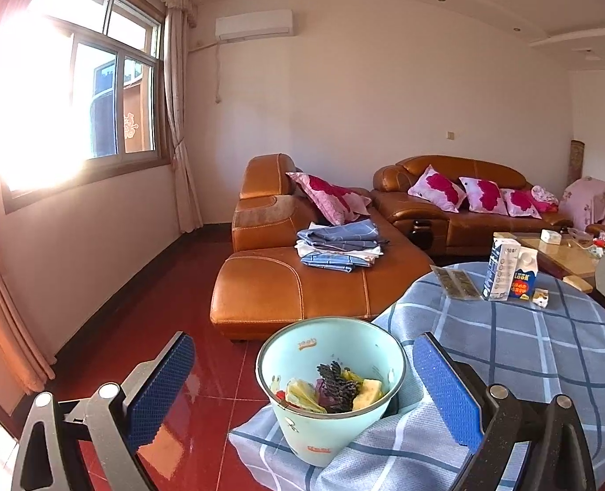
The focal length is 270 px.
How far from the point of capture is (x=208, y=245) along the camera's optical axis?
2.619 metres

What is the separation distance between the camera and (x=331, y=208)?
5.411 feet

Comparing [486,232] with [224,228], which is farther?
[224,228]

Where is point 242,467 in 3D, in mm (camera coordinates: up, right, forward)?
(-710, -196, 646)

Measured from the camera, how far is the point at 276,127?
2.638 m

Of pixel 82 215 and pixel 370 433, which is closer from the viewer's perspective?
pixel 370 433

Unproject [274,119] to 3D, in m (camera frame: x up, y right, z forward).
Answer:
(1.308, -0.286, 2.609)

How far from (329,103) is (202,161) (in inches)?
57.98

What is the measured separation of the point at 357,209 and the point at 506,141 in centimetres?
244.0

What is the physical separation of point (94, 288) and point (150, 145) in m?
1.496

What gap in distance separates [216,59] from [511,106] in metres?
3.578

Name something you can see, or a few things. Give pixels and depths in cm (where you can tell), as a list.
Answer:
- red tiled floor [197,322]: 143.4 cm
- pale mint plastic bin [329,410]
- orange sofa [303,278]: 109.6 cm

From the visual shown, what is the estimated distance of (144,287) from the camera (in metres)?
1.817

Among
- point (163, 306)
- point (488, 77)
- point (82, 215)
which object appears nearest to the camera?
point (82, 215)

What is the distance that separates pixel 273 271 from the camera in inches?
44.87

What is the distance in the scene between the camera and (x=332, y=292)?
103.3 centimetres

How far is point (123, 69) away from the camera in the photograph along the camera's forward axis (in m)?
1.447

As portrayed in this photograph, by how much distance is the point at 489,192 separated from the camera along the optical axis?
2.181 meters
